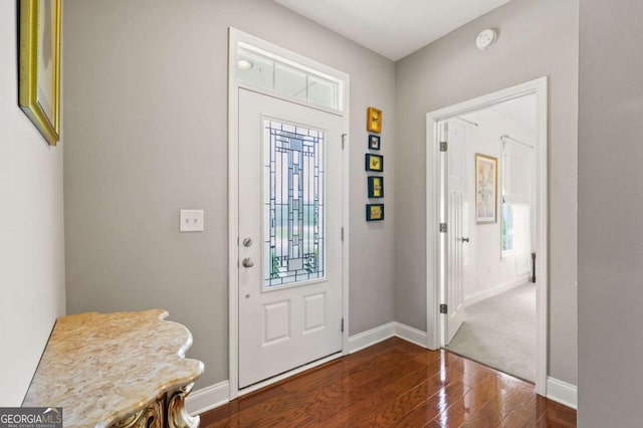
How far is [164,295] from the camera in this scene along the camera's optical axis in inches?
68.7

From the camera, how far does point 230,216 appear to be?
1.98 meters

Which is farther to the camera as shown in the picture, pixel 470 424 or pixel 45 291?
pixel 470 424

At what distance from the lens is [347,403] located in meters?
1.94

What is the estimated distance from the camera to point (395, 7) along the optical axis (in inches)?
88.8

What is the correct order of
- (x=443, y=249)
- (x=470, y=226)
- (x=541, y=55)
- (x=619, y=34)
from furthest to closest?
(x=470, y=226), (x=443, y=249), (x=541, y=55), (x=619, y=34)

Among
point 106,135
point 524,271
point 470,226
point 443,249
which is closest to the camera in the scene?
point 106,135

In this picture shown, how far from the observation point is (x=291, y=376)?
2244 mm

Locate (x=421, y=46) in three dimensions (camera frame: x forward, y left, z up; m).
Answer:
(2.78, -0.94, 1.57)

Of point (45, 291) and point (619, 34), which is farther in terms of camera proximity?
point (45, 291)

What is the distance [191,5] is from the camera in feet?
5.96

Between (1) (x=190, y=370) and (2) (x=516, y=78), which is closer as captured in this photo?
(1) (x=190, y=370)

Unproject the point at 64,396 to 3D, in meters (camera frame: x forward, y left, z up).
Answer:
(0.76, 0.66, -0.47)

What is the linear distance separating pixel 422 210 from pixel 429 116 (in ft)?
2.85

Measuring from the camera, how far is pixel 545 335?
79.3 inches

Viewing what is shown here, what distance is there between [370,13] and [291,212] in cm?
168

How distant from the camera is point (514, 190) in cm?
501

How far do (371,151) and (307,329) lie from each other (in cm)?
169

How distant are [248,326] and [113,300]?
0.84 m

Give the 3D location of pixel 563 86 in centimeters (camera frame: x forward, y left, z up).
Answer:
(193, -158, 83)

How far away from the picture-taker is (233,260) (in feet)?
6.52

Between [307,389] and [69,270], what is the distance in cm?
162

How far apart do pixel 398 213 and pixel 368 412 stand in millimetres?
1772
